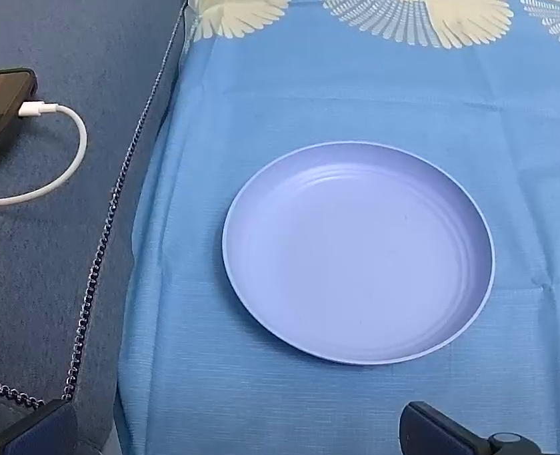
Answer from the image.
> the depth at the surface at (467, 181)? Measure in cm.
Roughly 42.4 cm.
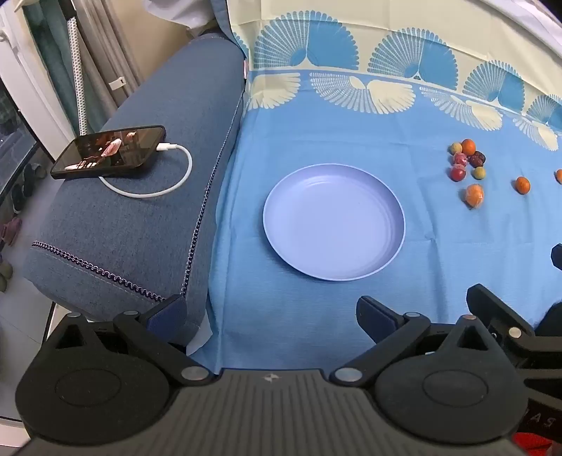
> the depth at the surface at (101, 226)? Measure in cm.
Roughly 22.1 cm.
